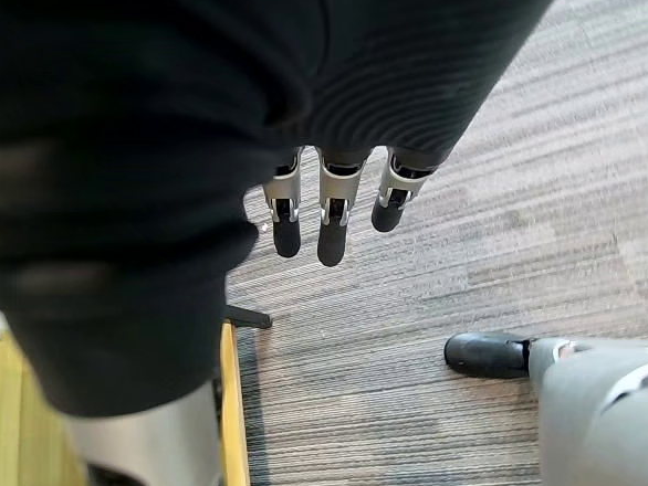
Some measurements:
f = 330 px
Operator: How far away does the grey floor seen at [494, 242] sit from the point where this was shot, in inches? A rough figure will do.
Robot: 21 inches
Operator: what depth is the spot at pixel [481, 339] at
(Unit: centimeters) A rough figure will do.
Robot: 50 centimeters
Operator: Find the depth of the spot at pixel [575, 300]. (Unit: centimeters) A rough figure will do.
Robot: 48 centimeters
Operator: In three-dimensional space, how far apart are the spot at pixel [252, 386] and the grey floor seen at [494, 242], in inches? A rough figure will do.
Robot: 19 inches
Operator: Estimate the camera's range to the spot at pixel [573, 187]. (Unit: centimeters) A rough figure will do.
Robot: 53 centimeters
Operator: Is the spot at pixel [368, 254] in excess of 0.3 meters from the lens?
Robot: yes
